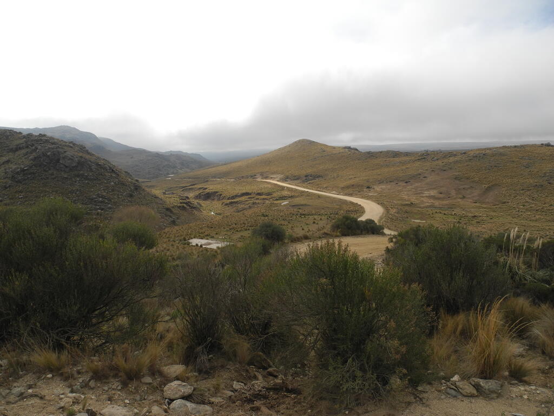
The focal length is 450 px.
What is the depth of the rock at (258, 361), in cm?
358.4
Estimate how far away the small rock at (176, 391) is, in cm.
316.7
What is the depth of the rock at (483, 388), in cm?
319.9
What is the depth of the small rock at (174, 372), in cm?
376.1
